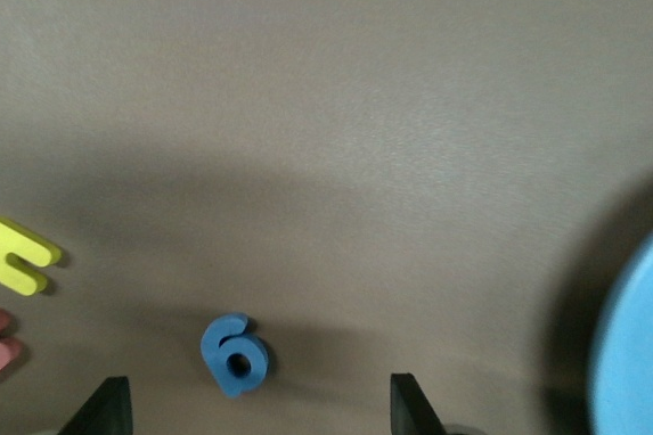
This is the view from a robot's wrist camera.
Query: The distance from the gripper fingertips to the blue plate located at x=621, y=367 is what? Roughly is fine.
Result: 15 cm from the fingertips.
